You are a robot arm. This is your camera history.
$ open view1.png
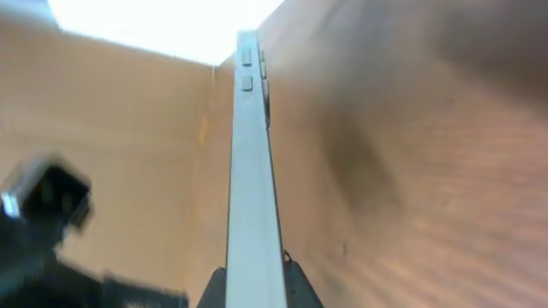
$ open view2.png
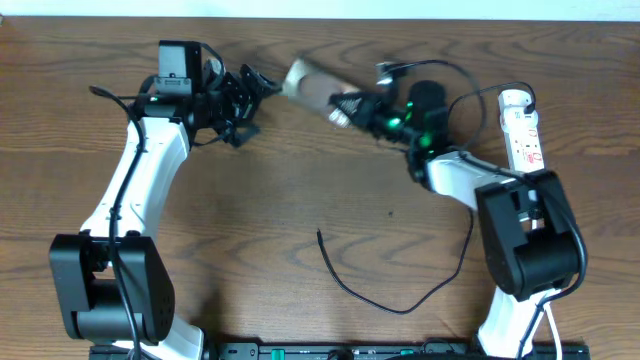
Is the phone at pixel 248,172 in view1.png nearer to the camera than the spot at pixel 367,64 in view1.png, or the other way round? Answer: phone at pixel 248,172 in view1.png
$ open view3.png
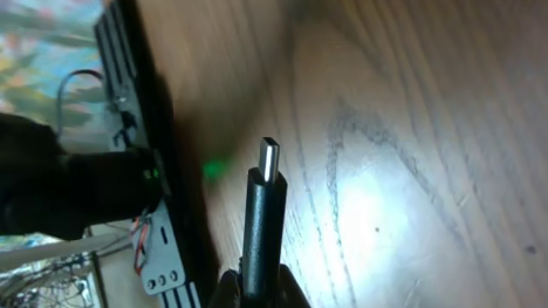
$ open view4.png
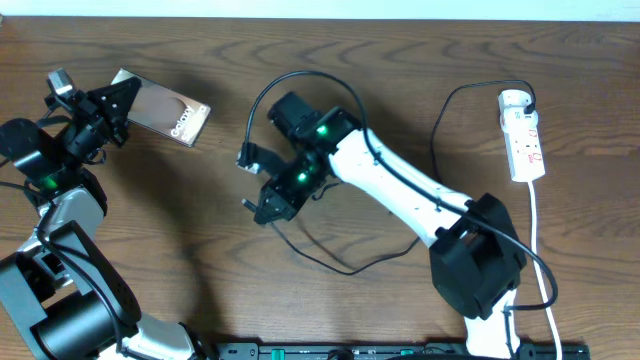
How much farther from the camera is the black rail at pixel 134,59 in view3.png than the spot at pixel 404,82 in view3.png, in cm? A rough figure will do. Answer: 15
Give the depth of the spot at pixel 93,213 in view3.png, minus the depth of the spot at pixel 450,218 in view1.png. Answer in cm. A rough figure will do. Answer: 6
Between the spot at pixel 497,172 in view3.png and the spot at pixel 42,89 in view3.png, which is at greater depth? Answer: spot at pixel 42,89 in view3.png
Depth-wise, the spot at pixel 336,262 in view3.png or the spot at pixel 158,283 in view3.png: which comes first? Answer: spot at pixel 336,262 in view3.png
